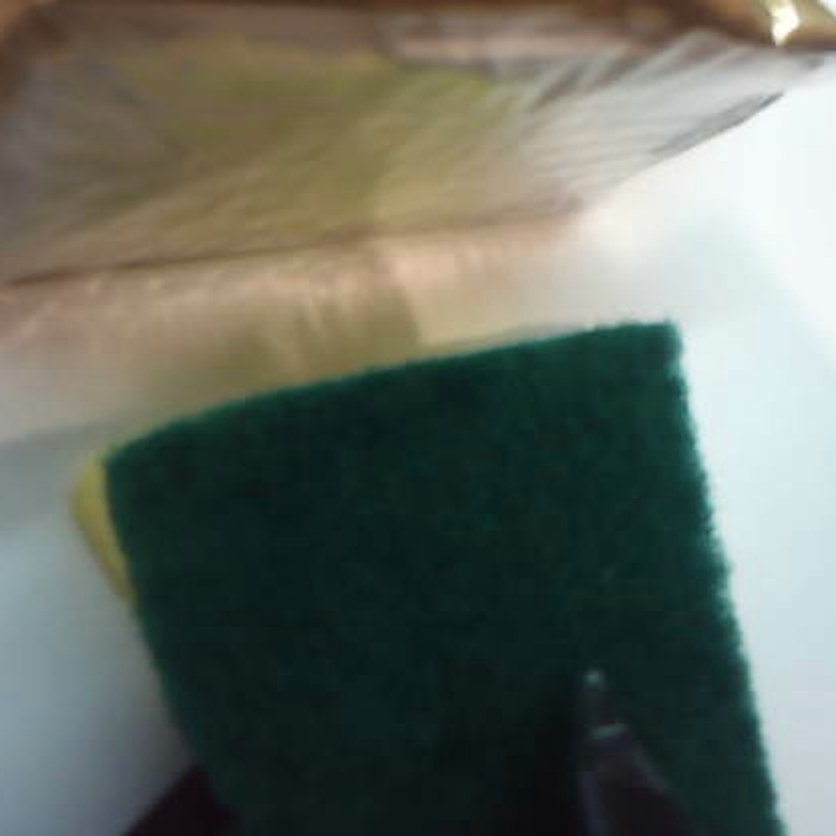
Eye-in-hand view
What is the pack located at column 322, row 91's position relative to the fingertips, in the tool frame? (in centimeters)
It needs 0.7 cm to the left, 6.1 cm up and 1.3 cm forward.
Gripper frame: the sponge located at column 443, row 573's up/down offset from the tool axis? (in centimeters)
The sponge located at column 443, row 573 is 1.8 cm up.
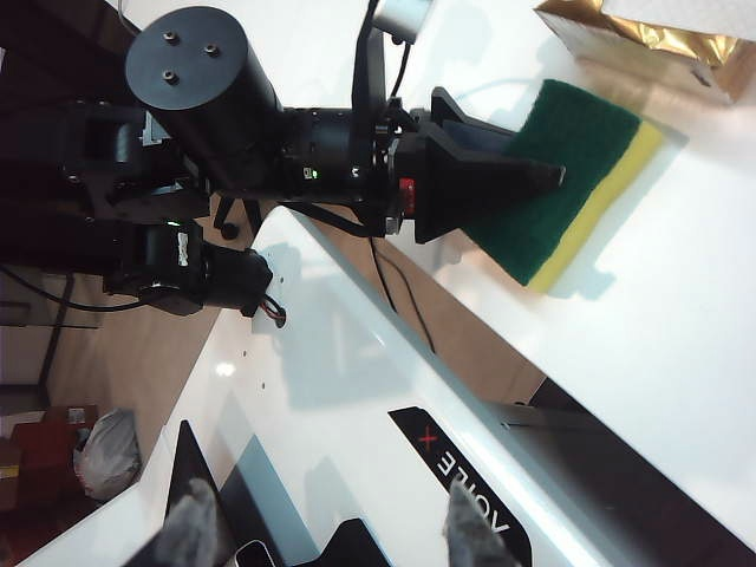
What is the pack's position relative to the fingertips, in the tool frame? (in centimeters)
It needs 11.7 cm to the right, 5.0 cm up and 20.0 cm forward.
